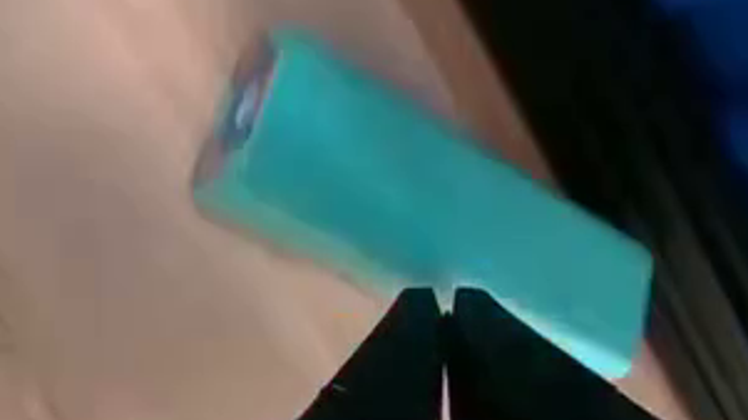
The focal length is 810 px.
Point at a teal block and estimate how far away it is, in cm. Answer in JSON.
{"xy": [336, 167], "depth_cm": 10.9}
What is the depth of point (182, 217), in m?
0.114
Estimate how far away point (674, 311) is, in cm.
14.9
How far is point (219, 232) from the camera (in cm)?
11.7
